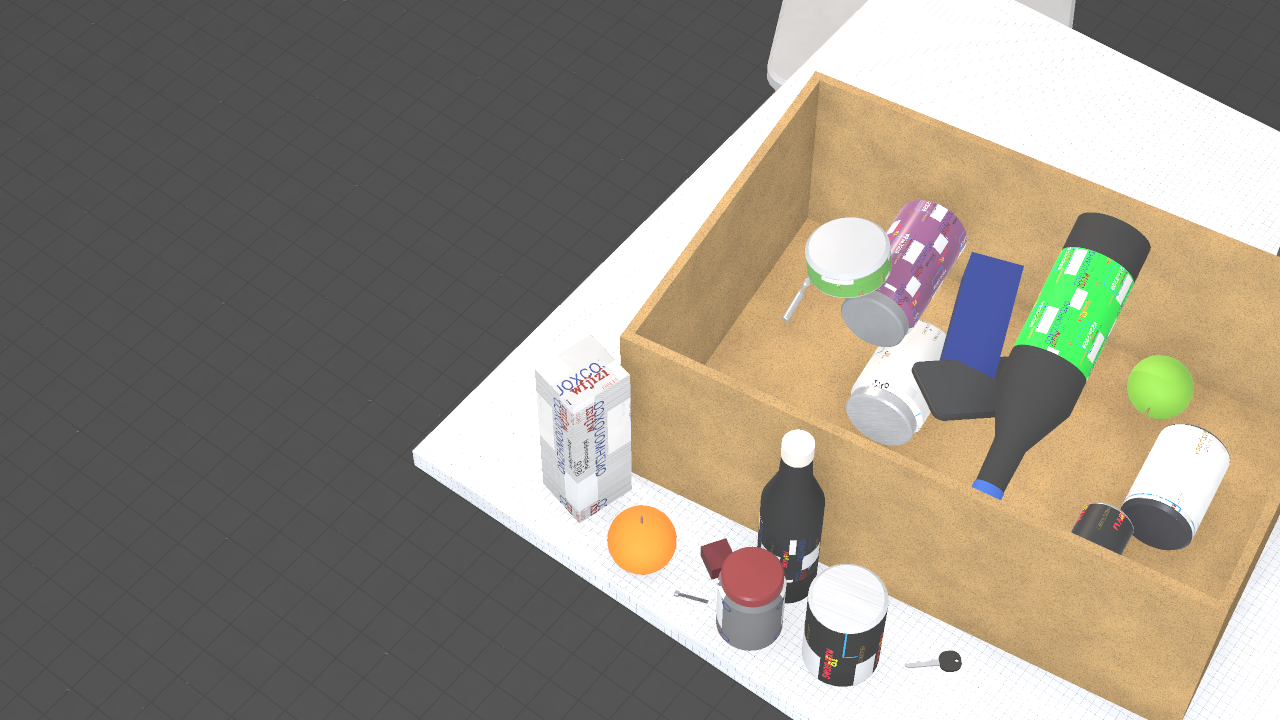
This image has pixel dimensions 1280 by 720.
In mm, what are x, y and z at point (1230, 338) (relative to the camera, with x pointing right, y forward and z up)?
(597, 2160, 22)

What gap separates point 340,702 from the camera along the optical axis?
3.068m

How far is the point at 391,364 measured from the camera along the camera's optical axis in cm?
343.2

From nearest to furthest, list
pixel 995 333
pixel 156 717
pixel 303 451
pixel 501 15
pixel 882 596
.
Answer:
pixel 882 596
pixel 995 333
pixel 156 717
pixel 303 451
pixel 501 15

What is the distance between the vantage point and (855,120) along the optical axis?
7.277 ft

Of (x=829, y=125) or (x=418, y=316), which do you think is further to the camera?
(x=418, y=316)

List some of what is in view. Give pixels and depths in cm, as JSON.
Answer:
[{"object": "bottle", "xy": [794, 514], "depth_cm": 196.4}]

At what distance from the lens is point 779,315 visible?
2.293 m

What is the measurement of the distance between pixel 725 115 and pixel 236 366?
96.8 centimetres

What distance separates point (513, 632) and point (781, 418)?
4.148ft

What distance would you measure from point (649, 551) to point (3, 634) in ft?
4.759

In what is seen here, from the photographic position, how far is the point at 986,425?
7.235 feet

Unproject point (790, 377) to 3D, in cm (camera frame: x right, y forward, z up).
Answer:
(15.8, 224.3, -1.8)

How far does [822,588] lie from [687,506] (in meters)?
0.230

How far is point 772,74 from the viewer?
318.2cm

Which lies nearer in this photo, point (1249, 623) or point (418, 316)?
point (1249, 623)

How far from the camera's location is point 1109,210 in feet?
6.950

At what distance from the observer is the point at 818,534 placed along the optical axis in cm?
200.7
